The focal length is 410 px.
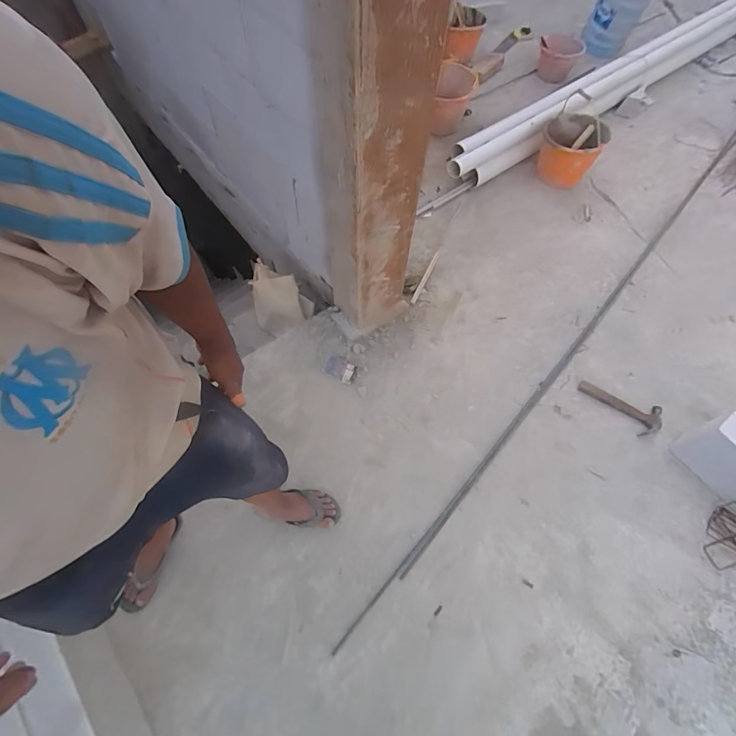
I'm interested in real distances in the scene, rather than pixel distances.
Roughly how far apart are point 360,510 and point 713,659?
105.8 cm

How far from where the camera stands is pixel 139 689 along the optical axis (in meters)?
1.03

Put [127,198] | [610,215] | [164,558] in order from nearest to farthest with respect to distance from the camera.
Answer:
[127,198], [164,558], [610,215]

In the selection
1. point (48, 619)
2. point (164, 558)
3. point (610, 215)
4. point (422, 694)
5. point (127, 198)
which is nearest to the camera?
point (127, 198)

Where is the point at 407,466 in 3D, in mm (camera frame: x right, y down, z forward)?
(129, 326, 1358)

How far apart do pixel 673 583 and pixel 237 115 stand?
2.20 metres

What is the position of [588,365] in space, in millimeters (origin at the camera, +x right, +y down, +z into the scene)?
(838, -9, 1564)

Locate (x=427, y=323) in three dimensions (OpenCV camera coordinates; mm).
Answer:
(241, -183, 1675)

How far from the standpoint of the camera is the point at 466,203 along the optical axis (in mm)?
2108

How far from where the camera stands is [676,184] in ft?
7.13

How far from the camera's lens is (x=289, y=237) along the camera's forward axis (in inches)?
71.63

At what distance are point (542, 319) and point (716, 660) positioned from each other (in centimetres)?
117.1

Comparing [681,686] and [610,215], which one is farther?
[610,215]

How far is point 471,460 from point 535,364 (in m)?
0.46

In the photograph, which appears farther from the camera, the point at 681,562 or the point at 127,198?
the point at 681,562

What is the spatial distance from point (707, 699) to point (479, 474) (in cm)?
80.4

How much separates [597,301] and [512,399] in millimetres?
658

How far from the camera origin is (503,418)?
1.43 m

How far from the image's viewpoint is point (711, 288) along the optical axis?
1.87 metres

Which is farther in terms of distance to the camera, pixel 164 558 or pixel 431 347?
pixel 431 347

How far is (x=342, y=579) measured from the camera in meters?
1.19

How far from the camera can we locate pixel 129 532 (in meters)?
0.70

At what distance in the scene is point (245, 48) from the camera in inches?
47.82
